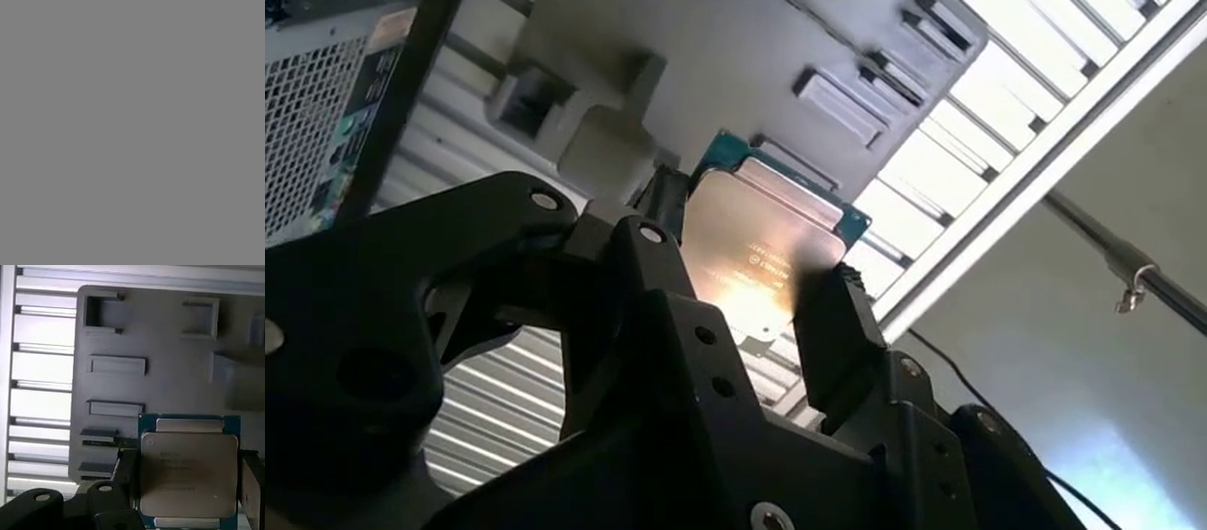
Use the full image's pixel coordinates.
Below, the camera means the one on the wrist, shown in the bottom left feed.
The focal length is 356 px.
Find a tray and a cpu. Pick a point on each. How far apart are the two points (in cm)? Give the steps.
Tray: pixel (169, 328), depth ≈ 36.2 cm
Cpu: pixel (188, 471), depth ≈ 15.6 cm
Offset across the image ≈ 7.8 cm
Depth offset = 36.2 − 15.6 = 20.6 cm
Distance = √(offset across the image² + depth offset²) = √(7.8² + 20.6²) = 22.0 cm
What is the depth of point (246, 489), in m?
0.15
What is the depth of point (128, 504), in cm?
10.5
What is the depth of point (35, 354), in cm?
37.5
